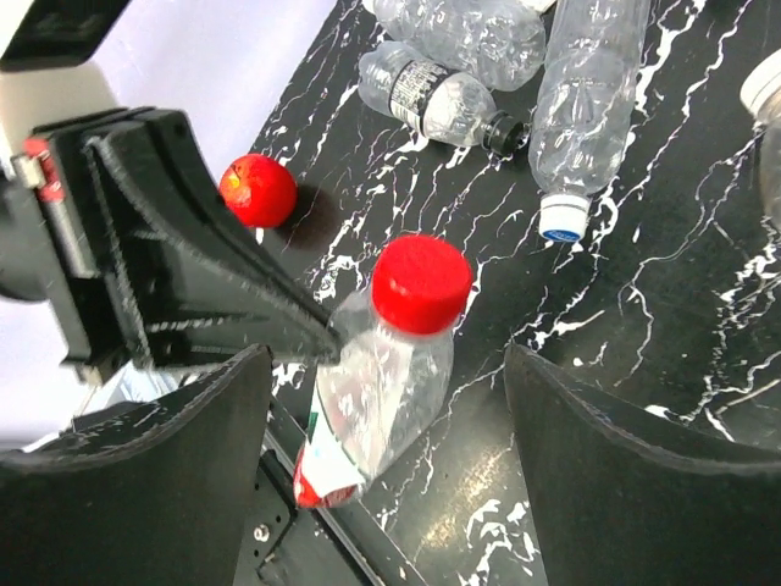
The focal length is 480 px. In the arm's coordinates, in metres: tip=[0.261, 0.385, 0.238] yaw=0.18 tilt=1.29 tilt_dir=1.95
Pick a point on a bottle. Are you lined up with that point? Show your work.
Bottle: pixel (378, 399)
Where the gripper would land if lowered vertically: (420, 370)
Error right in the picture ≈ -0.020 m
Error up in the picture ≈ -0.008 m
Picture right, in the arm's axes = (cos(yaw), sin(yaw)) = (cos(0.18), sin(0.18)) = (0.984, 0.179)
Picture up, in the arm's axes = (-sin(yaw), cos(yaw)) = (-0.179, 0.984)
Move = error right · picture right + error up · picture up = -0.020 · (0.984, 0.179) + (-0.008) · (-0.179, 0.984) = (-0.018, -0.011) m
New position = tip + move = (0.261, 0.385) + (-0.018, -0.011) = (0.243, 0.374) m
Distance to move = √((-0.018)² + (-0.011)²) = 0.021 m
Lined up (within 0.02 m)? 0.021 ≥ 0.02, so no
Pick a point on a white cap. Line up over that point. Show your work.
White cap: pixel (563, 213)
Where the gripper would land if lowered vertically: (420, 370)
Error right in the picture ≈ 0.022 m
Error up in the picture ≈ 0.127 m
Picture right, in the arm's axes = (cos(yaw), sin(yaw)) = (cos(0.18), sin(0.18)) = (0.984, 0.179)
Picture up, in the arm's axes = (-sin(yaw), cos(yaw)) = (-0.179, 0.984)
Move = error right · picture right + error up · picture up = 0.022 · (0.984, 0.179) + 0.127 · (-0.179, 0.984) = (-0.001, 0.129) m
New position = tip + move = (0.261, 0.385) + (-0.001, 0.129) = (0.260, 0.514) m
Distance to move = √((-0.001)² + 0.129²) = 0.129 m
Lined up before moving (within 0.02 m)? 0.129 ≥ 0.02, so no
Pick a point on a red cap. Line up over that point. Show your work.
Red cap: pixel (421, 281)
Where the gripper would land if lowered vertically: (420, 370)
Error right in the picture ≈ 0.015 m
Error up in the picture ≈ 0.022 m
Picture right, in the arm's axes = (cos(yaw), sin(yaw)) = (cos(0.18), sin(0.18)) = (0.984, 0.179)
Picture up, in the arm's axes = (-sin(yaw), cos(yaw)) = (-0.179, 0.984)
Move = error right · picture right + error up · picture up = 0.015 · (0.984, 0.179) + 0.022 · (-0.179, 0.984) = (0.011, 0.024) m
New position = tip + move = (0.261, 0.385) + (0.011, 0.024) = (0.272, 0.409) m
Distance to move = √(0.011² + 0.024²) = 0.026 m
Lined up before moving (within 0.02 m)? 0.026 ≥ 0.02, so no
